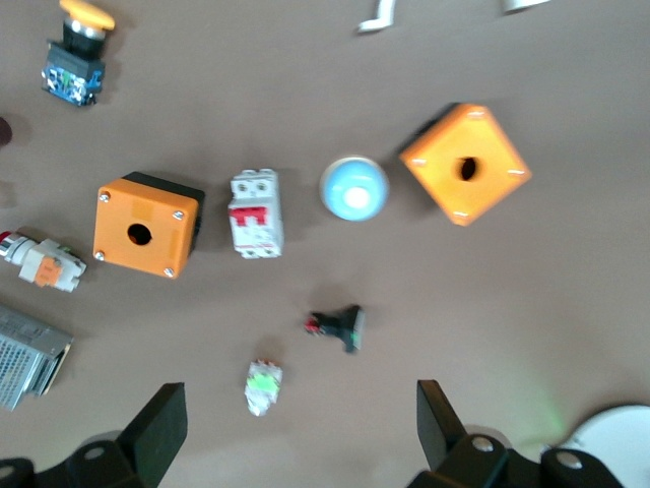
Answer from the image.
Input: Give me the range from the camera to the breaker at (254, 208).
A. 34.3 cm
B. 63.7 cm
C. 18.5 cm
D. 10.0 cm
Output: A
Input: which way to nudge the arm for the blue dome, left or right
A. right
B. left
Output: A
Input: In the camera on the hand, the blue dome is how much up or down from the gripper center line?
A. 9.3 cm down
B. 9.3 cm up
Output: B
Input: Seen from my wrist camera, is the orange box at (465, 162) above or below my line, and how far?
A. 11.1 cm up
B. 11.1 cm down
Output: A
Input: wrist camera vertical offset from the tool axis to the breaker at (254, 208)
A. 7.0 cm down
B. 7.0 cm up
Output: B
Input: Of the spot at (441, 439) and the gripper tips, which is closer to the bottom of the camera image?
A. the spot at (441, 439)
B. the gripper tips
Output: A
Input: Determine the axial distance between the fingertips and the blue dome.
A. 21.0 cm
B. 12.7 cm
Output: A
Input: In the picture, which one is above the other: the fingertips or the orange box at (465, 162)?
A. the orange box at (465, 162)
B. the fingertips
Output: A
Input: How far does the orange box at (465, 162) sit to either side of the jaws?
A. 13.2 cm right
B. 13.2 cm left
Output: A
